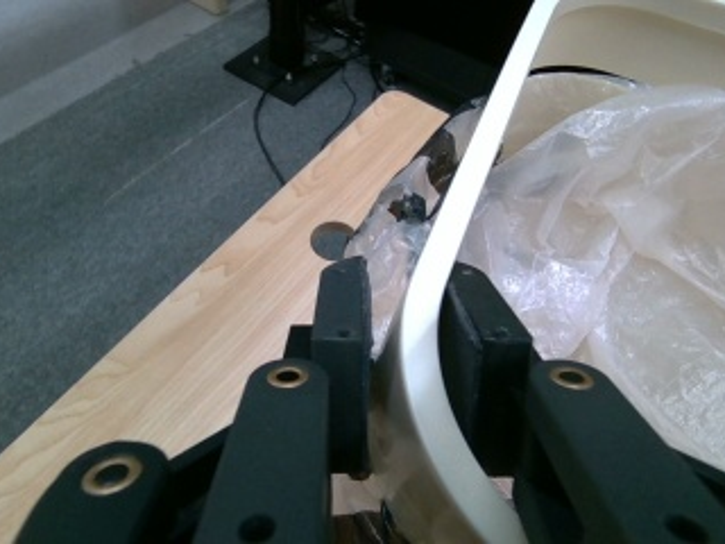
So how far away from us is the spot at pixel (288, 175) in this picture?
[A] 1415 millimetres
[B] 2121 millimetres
A
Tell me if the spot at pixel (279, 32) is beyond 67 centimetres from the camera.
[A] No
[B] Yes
B
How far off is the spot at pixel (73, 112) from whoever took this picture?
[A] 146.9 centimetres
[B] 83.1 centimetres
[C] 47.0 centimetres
A
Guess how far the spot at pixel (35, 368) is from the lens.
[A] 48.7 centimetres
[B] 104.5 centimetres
B
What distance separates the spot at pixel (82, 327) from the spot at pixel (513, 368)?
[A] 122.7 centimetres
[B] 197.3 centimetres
A
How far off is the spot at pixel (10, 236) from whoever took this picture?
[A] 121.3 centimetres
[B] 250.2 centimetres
A
